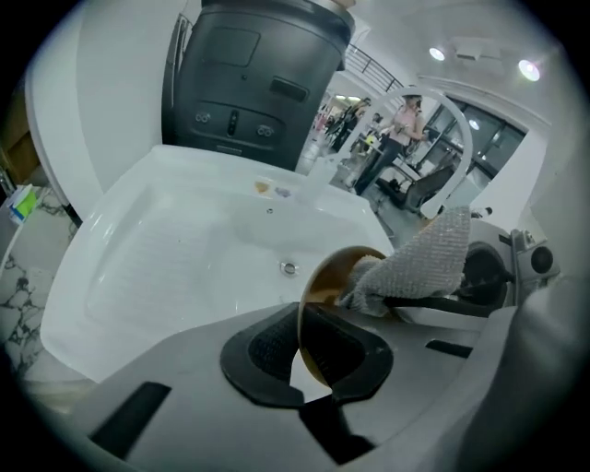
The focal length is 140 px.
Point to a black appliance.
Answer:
(258, 75)

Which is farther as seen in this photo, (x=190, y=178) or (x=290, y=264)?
(x=290, y=264)

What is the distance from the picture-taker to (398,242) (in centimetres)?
167.6

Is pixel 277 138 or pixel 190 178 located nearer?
pixel 190 178

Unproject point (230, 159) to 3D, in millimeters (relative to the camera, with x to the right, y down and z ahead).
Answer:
(-178, -195, 317)

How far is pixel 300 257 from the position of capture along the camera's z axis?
1.457 ft

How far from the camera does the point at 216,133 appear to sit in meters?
0.393

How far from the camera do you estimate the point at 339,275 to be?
0.133m

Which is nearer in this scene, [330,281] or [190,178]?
[330,281]

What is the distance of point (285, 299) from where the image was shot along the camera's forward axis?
363 mm

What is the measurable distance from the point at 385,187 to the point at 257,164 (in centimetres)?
138.2

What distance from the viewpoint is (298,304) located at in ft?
0.331

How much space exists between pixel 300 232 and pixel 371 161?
5.337 ft

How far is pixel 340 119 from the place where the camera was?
278.7 cm

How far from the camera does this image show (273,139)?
455 millimetres

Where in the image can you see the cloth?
(425, 261)

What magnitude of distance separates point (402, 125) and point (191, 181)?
1953mm

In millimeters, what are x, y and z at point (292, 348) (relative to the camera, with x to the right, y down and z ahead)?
(-5, 87, 91)

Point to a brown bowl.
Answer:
[329, 277]

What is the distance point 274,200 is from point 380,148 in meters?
1.679
